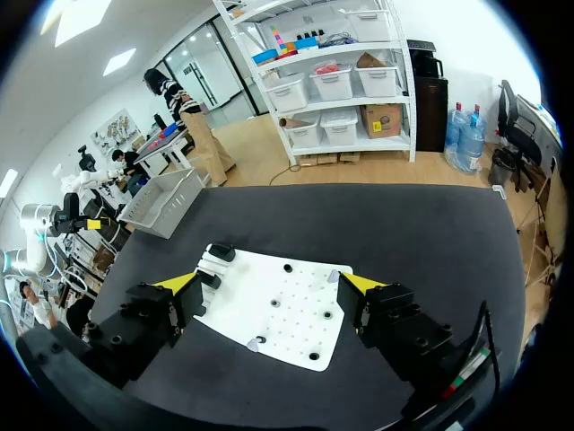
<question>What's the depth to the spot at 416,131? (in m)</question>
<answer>1.181 meters</answer>
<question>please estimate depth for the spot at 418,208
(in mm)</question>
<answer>267 millimeters</answer>
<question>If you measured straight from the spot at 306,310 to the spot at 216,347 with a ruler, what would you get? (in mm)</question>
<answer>163 millimeters</answer>
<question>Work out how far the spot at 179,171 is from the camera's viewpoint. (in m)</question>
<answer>0.599 meters</answer>
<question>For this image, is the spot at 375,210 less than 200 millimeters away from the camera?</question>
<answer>nope</answer>
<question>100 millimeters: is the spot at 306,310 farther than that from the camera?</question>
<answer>yep</answer>
